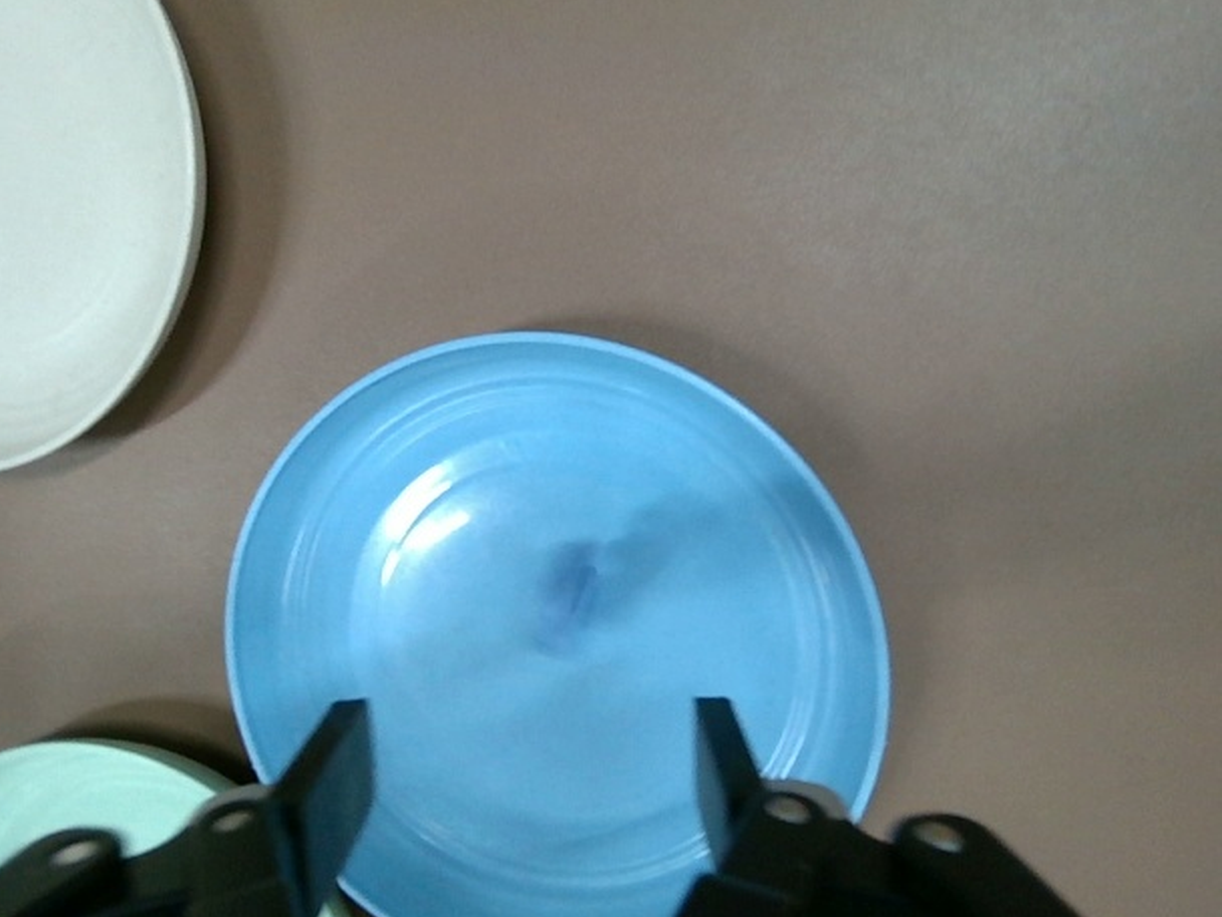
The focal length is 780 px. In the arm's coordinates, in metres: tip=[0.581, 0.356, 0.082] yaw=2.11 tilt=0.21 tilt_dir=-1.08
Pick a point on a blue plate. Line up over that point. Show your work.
Blue plate: pixel (531, 543)
Going straight down, the gripper lands at: (592, 621)
Gap right in the picture ≈ -0.018 m
Gap up in the picture ≈ 0.022 m
Picture right, in the arm's axes = (cos(yaw), sin(yaw)) = (cos(2.11), sin(2.11)) = (-0.513, 0.858)
Picture up, in the arm's axes = (-sin(yaw), cos(yaw)) = (-0.858, -0.513)
Move = gap right × picture right + gap up × picture up = -0.018 × (-0.513, 0.858) + 0.022 × (-0.858, -0.513) = (-0.010, -0.027) m
Goal = tip + move = (0.581, 0.356) + (-0.010, -0.027) = (0.571, 0.329) m
Length of the move = √((-0.010)² + (-0.027)²) = 0.029 m
Lined up already (within 0.02 m)? 0.029 ≥ 0.02, so no
